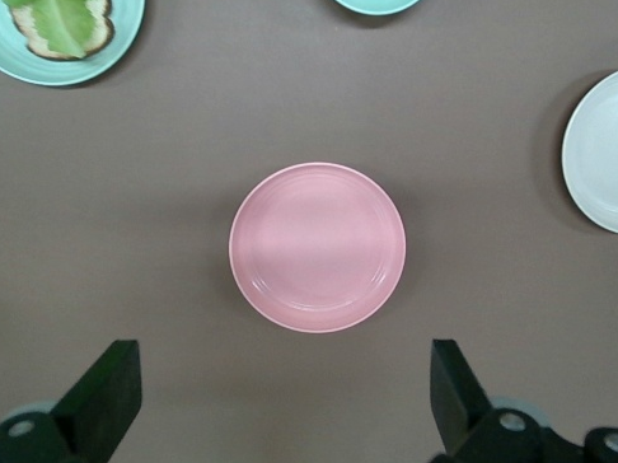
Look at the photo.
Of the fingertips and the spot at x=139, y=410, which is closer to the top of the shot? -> the fingertips
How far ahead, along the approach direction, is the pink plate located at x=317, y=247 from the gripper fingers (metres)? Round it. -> roughly 0.41 m
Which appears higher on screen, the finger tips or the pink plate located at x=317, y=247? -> the pink plate located at x=317, y=247
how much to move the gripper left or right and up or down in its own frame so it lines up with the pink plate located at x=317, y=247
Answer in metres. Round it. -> right 0.01 m, down 0.07 m
